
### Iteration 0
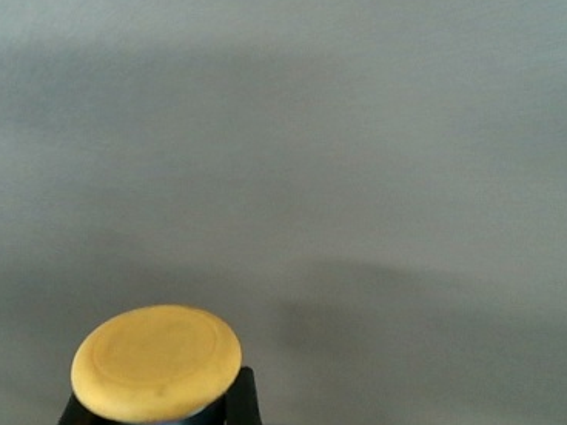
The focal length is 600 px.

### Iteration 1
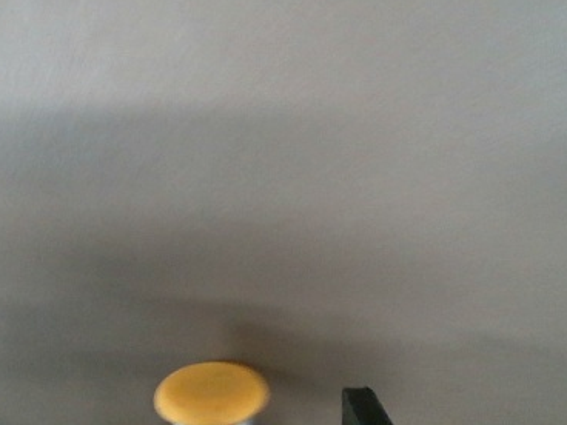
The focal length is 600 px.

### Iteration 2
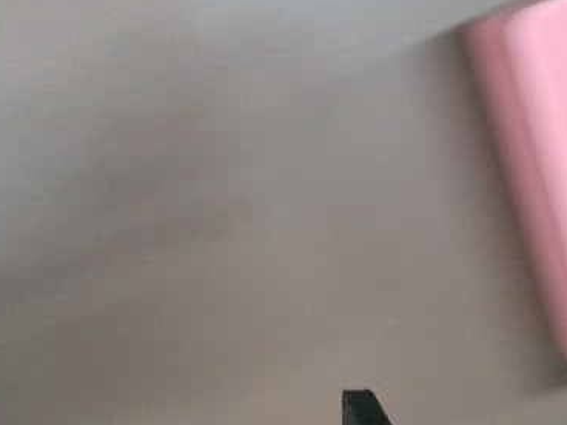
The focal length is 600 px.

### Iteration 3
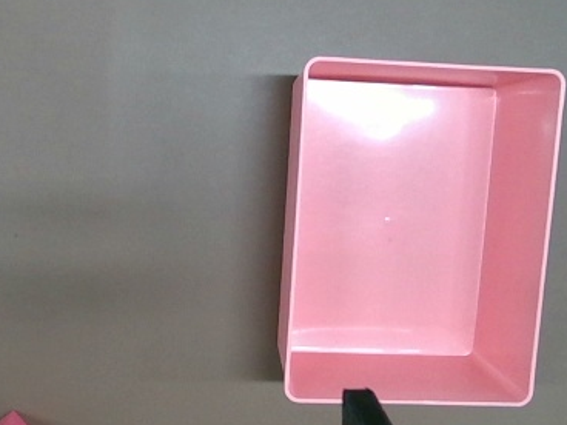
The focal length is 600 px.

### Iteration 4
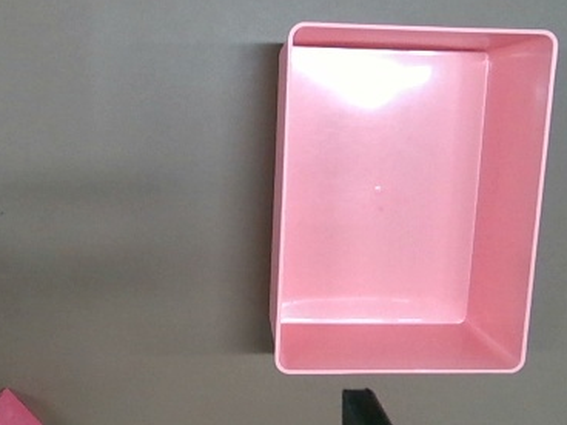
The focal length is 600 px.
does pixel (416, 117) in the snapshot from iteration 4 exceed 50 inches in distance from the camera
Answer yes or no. No
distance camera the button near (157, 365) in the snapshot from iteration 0 5.1 inches
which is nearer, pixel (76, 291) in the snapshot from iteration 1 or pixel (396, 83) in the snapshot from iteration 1 Pixel (396, 83) in the snapshot from iteration 1
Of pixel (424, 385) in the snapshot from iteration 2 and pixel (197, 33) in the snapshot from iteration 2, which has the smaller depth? Pixel (197, 33) in the snapshot from iteration 2
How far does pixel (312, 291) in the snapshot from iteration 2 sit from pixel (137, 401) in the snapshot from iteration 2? 7.6 inches
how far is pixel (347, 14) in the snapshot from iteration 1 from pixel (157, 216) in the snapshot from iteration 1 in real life 3.9 inches
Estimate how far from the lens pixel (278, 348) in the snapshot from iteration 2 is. 21.1 inches
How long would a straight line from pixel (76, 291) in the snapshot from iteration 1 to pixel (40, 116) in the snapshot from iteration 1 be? 2.9 inches
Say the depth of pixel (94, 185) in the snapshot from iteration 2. 18.7 inches
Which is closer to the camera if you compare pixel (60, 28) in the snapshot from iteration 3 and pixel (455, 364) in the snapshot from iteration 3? Pixel (60, 28) in the snapshot from iteration 3
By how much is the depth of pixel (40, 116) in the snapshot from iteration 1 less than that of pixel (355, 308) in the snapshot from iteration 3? 17.7 inches
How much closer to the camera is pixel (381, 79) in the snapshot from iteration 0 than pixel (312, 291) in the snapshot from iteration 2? 12.6 inches
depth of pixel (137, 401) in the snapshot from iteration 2 21.5 inches
